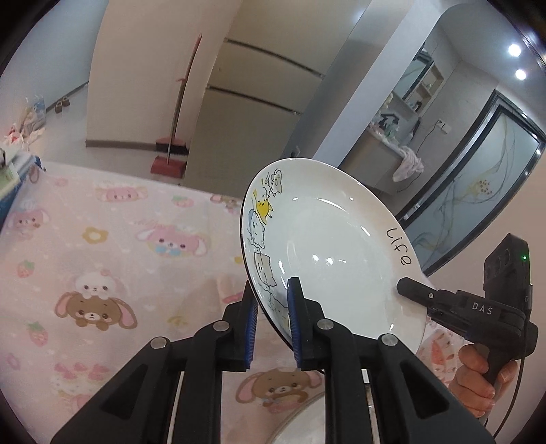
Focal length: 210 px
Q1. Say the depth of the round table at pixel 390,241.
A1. The camera can't see the round table from here.

Q2. Where in the image can you see the pink tablecloth?
A2. 102,239

